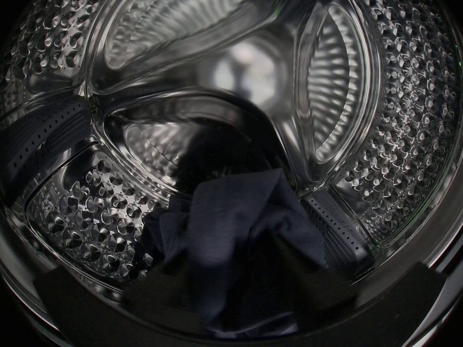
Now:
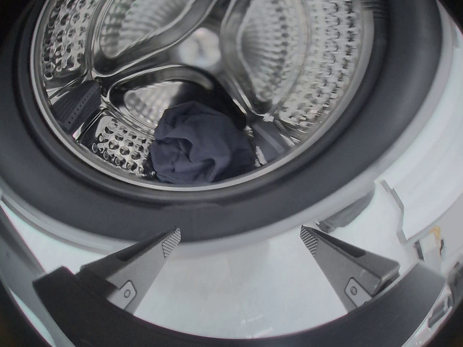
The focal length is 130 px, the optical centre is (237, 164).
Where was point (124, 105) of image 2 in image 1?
[124, 142]
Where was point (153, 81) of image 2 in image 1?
[169, 114]
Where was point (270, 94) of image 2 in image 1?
[332, 153]
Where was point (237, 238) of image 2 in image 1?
out of view
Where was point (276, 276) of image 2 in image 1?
out of view
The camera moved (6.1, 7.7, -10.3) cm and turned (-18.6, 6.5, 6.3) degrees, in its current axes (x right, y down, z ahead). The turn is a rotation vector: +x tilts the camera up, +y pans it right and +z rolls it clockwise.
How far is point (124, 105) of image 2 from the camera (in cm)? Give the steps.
Same point in image 1: (124, 142)
Lens distortion: too large to triangulate
Depth ≈ 23.9 cm
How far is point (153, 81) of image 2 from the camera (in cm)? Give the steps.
Same point in image 1: (169, 114)
Lens distortion: too large to triangulate
Depth ≈ 22.5 cm
